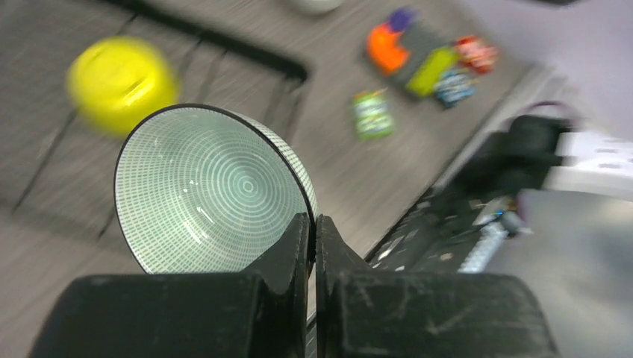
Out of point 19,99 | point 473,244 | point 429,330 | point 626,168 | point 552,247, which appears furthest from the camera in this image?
point 552,247

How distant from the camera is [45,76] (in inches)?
15.07

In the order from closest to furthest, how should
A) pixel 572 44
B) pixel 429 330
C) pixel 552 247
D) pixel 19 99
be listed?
pixel 429 330, pixel 19 99, pixel 552 247, pixel 572 44

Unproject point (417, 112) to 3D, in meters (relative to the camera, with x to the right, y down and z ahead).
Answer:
(0.160, -0.108, 0.510)

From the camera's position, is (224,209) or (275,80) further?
(275,80)

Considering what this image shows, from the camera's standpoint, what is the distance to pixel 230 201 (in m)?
0.182

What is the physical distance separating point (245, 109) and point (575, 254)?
555 millimetres

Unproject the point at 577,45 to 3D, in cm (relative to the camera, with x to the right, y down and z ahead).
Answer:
(45.4, -23.7, 55.4)

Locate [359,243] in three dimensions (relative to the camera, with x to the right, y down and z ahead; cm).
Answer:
(5.8, 8.4, 43.5)

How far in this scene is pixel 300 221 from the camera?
124 mm

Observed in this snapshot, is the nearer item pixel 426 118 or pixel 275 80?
pixel 275 80

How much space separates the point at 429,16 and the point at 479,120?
207 mm

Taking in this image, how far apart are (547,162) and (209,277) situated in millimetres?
418

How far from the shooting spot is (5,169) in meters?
0.357

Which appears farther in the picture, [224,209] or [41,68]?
[41,68]

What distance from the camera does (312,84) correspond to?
482 millimetres

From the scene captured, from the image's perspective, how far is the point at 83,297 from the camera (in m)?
0.032

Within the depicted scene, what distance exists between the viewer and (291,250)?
9.5 cm

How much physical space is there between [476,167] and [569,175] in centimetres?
12.0

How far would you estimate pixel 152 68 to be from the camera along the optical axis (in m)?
0.361

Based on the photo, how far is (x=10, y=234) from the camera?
35.1 cm

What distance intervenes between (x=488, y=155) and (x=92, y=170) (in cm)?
50.5

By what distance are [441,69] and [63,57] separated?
20.35 inches
